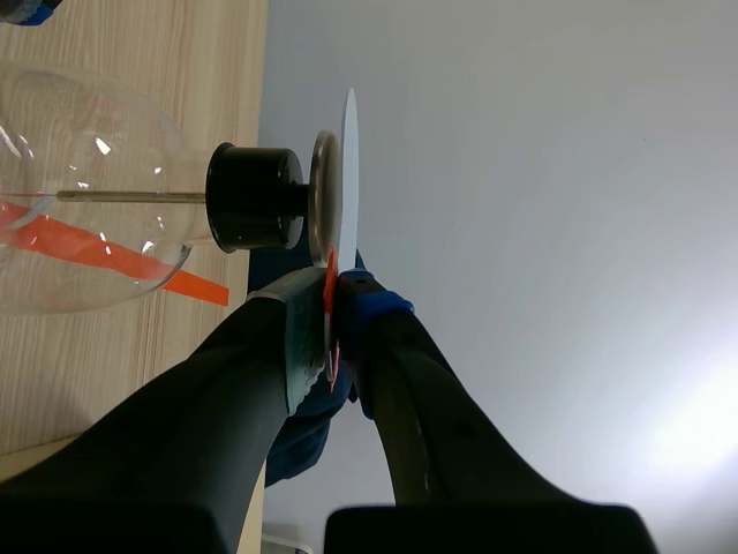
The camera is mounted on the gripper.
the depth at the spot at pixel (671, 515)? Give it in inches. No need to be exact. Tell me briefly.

The depth is 68 inches.

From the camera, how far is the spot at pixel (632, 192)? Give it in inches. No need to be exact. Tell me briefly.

39 inches.

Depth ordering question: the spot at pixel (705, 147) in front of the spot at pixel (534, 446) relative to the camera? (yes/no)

yes

